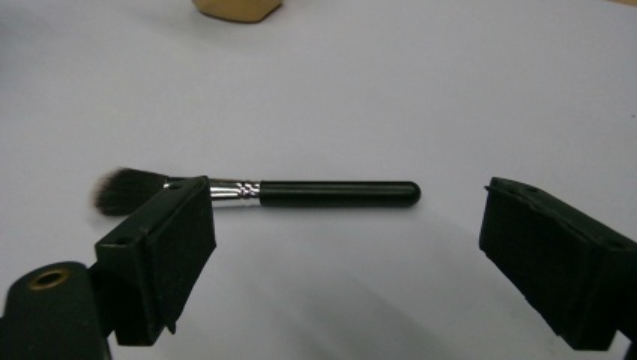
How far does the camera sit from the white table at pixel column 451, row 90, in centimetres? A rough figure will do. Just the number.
21
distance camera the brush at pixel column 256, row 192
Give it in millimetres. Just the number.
150
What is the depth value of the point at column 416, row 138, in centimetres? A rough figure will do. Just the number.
18
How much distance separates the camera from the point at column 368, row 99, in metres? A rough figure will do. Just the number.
0.21
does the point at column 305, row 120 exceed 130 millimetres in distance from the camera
Yes
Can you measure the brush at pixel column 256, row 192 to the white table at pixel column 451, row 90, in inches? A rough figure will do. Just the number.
6
